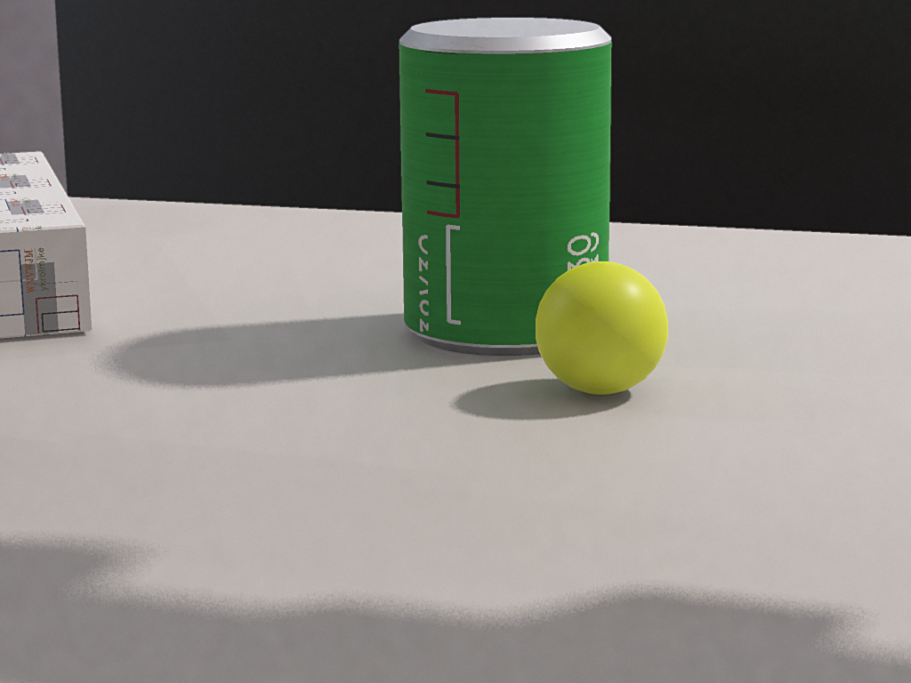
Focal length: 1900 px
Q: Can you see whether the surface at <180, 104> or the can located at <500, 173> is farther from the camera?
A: surface at <180, 104>
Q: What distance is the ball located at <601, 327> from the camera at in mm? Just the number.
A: 592
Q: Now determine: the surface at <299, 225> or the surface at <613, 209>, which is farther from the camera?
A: surface at <613, 209>
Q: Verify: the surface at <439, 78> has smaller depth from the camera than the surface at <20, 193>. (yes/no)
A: Yes.
